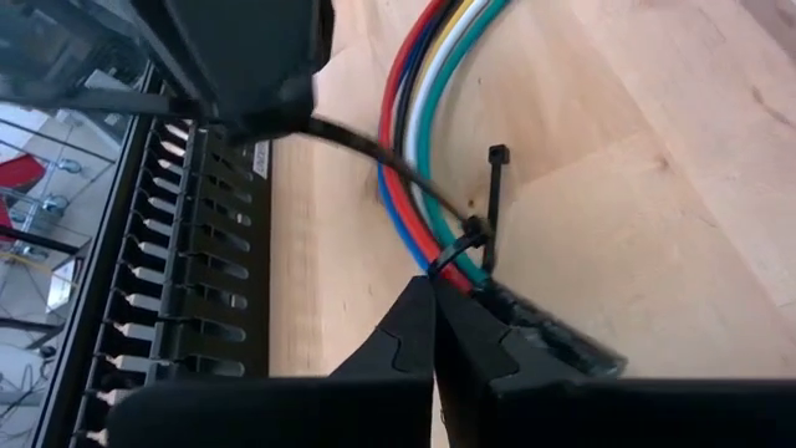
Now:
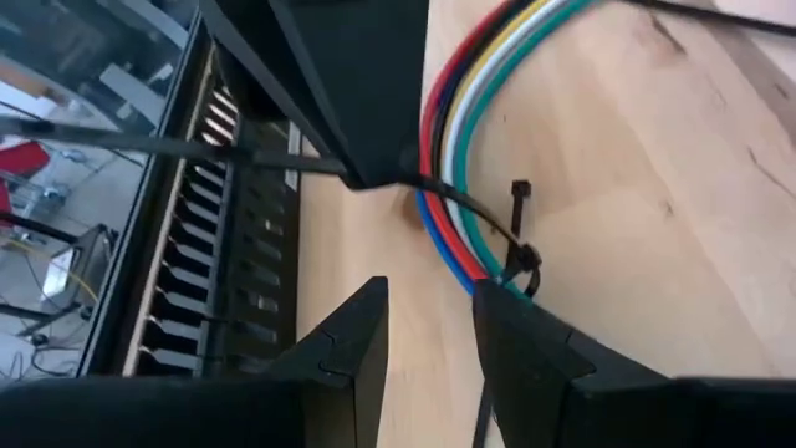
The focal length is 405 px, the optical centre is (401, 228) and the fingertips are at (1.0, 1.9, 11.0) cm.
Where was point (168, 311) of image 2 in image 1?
[130, 314]
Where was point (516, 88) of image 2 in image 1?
[491, 49]
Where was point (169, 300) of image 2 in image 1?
[131, 302]
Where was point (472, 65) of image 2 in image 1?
[440, 29]
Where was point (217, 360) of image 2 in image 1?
[174, 362]
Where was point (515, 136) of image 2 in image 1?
[491, 99]
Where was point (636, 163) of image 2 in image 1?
[624, 116]
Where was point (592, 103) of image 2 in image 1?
[573, 56]
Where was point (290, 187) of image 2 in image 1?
[258, 174]
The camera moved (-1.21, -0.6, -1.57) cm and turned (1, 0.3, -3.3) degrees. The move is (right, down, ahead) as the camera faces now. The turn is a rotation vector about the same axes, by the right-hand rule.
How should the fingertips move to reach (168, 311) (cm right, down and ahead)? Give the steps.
Same point in image 1: (130, 314)
Lens distortion: small
With the camera's turn undone = (130, 314) rotated by (-1, -0.3, 3.3) degrees = (121, 306)
Disparity in x = 121 - 168 = -47 px
Pixels from centre = 121 - 401 = -280 px
Depth = (focal length × move right - pixels from centre × move ahead) / disparity = (405 × (-1.21) - (-280) × (-1.57)) / (-47) = (-490.05 - 439.6) / (-47) = -929.65 / (-47) = 19.8 cm
Right of the camera = (x - centre x) × depth / focal length = (168 - 401) × 19.8 / 405 = -11.4 cm
Down from the camera = (y - centre y) × depth / focal length = (311 - 228) × 19.8 / 405 = 4.1 cm
From the fingertips = (right, down, depth) - fingertips = (-11.4, 4.1, 19.8) - (1.0, 1.9, 11.0) = (-12.4, 2.2, 8.8) cm
Between the fingers? no
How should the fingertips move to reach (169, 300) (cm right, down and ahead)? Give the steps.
Same point in image 1: (131, 302)
Lens distortion: small
With the camera's turn undone = (131, 302) rotated by (-1, -0.3, 3.3) degrees = (123, 294)
Disparity in x = 123 - 169 = -46 px
Pixels from centre = 123 - 401 = -278 px
Depth = (focal length × move right - pixels from centre × move ahead) / disparity = (405 × (-1.21) - (-278) × (-1.57)) / (-46) = (-490.05 - 436.46) / (-46) = -926.51 / (-46) = 20.1 cm
Right of the camera = (x - centre x) × depth / focal length = (169 - 401) × 20.1 / 405 = -11.5 cm
Down from the camera = (y - centre y) × depth / focal length = (300 - 228) × 20.1 / 405 = 3.6 cm
From the fingertips = (right, down, depth) - fingertips = (-11.5, 3.6, 20.1) - (1.0, 1.9, 11.0) = (-12.5, 1.7, 9.1) cm
Between the fingers? no
